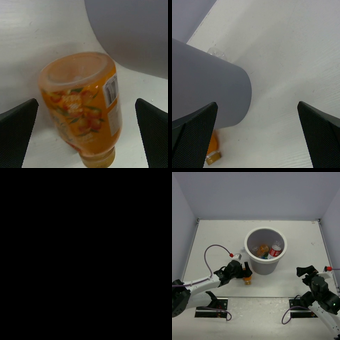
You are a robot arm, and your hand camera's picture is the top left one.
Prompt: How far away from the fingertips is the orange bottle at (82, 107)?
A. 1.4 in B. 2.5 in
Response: A.

